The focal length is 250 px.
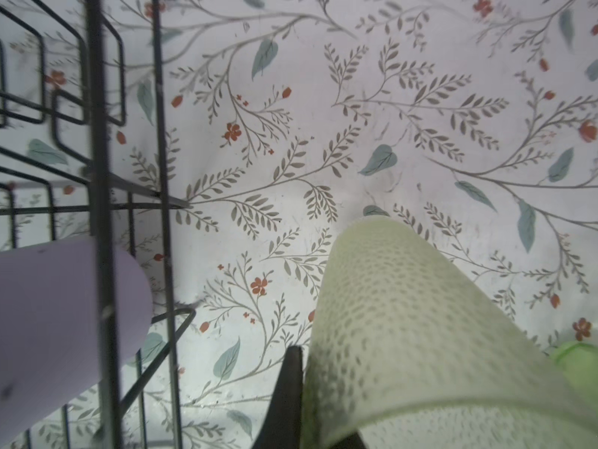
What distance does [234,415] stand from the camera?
0.201 m

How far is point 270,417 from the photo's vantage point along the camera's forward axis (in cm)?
6.4

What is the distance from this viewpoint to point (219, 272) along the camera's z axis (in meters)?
0.199

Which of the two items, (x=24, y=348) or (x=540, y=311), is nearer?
(x=24, y=348)

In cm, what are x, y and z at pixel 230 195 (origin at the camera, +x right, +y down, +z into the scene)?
(-5.3, -2.1, 19.7)

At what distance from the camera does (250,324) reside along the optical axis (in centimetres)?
19.9

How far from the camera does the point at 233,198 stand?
19.7cm

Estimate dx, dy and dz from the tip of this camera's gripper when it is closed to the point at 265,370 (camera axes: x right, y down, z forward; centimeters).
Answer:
(-2.9, 5.9, 10.4)

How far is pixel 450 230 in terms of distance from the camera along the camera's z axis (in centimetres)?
19.6

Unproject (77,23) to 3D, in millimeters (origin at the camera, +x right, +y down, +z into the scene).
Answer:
(-168, -144, 195)

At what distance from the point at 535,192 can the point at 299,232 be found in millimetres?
194

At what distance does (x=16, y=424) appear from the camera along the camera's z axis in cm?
10.3

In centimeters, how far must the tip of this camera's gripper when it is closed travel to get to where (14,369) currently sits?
10.6

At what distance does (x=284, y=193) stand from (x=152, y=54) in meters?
0.143

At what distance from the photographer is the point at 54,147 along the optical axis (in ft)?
0.649

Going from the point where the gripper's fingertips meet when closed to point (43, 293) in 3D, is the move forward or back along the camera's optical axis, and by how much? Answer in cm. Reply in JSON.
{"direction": "forward", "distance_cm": 1.8}

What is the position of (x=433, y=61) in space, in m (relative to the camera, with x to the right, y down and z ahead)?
(0.108, -0.122, 0.194)

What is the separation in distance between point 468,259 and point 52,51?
357mm

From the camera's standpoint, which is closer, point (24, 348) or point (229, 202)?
point (24, 348)

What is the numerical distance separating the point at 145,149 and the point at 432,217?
0.754ft

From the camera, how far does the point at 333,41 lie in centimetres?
19.4

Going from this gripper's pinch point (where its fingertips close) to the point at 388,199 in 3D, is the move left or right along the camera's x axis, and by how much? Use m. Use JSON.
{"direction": "right", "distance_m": 0.069}

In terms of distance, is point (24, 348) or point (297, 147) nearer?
point (24, 348)

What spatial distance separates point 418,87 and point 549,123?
112 millimetres

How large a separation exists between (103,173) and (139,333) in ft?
0.398
